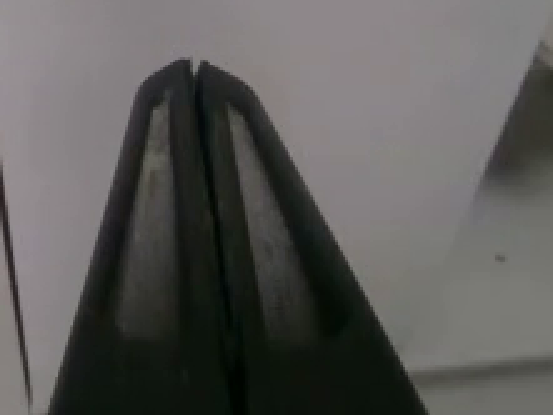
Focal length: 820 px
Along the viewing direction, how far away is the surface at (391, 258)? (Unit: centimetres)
Approx. 45.6 centimetres

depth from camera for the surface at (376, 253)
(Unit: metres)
Approx. 0.449 metres

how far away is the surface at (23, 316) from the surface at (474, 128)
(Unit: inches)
Approx. 9.2 inches

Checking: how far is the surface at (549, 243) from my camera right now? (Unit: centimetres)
Approx. 66.6 centimetres

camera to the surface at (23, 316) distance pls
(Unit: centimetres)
Approx. 40.2 centimetres

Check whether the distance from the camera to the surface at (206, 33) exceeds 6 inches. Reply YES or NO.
YES

